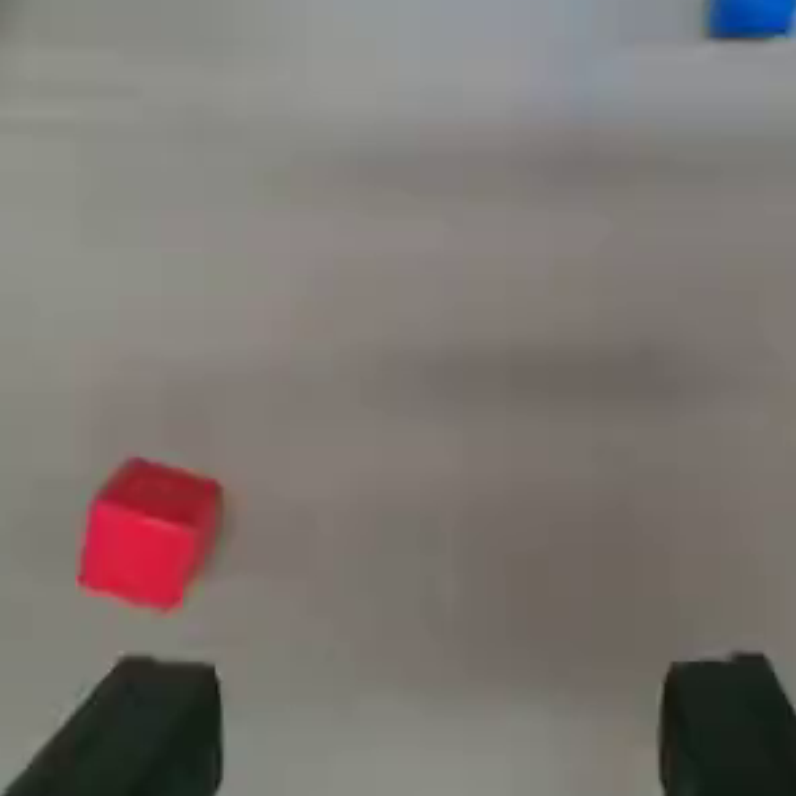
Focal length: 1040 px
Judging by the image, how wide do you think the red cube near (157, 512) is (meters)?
Approx. 0.057 m

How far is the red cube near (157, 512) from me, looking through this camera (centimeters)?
Approx. 48.4 cm

